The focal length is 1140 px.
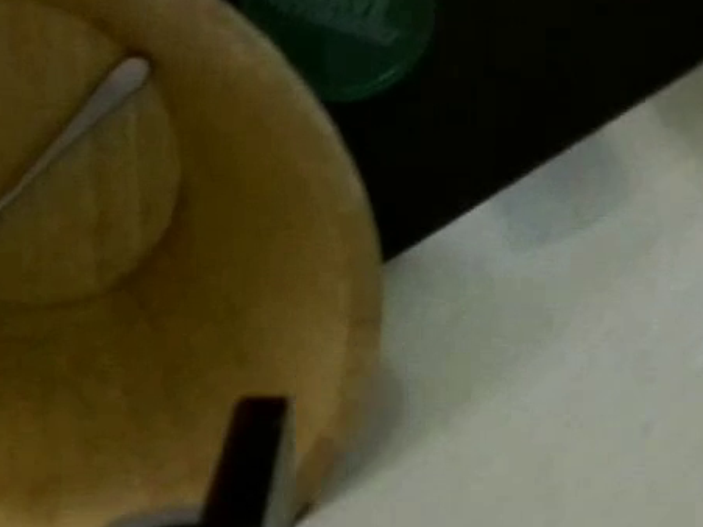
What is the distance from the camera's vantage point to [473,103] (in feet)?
1.81

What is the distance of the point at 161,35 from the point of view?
391 mm

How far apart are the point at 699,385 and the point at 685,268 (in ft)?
0.21

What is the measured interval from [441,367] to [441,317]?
0.111ft

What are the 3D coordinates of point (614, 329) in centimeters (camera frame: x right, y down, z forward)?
(10.6, 2.7, 45.4)

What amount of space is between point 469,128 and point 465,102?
0.046ft

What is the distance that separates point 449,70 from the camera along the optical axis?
0.54 meters

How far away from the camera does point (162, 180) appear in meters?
0.54

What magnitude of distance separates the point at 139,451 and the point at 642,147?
10.65 inches

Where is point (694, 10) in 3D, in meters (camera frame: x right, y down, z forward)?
(0.161, -0.119, 0.539)

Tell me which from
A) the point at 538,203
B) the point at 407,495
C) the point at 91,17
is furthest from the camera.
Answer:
the point at 538,203

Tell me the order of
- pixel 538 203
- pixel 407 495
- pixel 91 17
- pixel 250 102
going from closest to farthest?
1. pixel 250 102
2. pixel 407 495
3. pixel 91 17
4. pixel 538 203

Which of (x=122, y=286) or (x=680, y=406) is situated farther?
(x=122, y=286)

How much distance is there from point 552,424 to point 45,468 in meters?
0.23

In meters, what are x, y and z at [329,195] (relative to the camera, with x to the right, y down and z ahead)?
(-0.007, -0.023, 0.398)

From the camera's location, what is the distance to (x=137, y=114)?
526 millimetres

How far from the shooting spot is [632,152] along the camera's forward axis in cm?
53.2

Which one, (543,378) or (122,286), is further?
(122,286)

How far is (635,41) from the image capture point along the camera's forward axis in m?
0.54

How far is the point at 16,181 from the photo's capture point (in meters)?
0.54

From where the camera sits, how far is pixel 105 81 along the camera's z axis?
514 millimetres

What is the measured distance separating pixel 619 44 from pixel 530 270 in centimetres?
12.1

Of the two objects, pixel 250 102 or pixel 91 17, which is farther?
pixel 91 17
